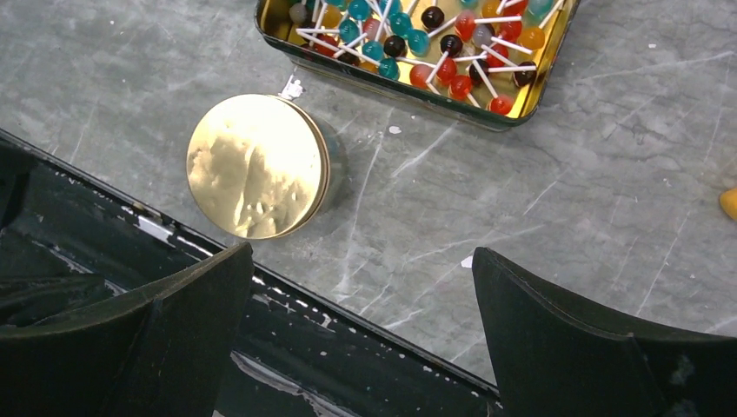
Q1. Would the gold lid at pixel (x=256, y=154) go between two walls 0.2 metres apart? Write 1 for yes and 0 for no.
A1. 1

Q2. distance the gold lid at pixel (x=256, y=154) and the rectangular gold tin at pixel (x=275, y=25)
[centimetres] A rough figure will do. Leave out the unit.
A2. 9

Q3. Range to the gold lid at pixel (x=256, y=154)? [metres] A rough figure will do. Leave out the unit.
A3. 0.21

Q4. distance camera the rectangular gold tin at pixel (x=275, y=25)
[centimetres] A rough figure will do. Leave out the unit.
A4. 24

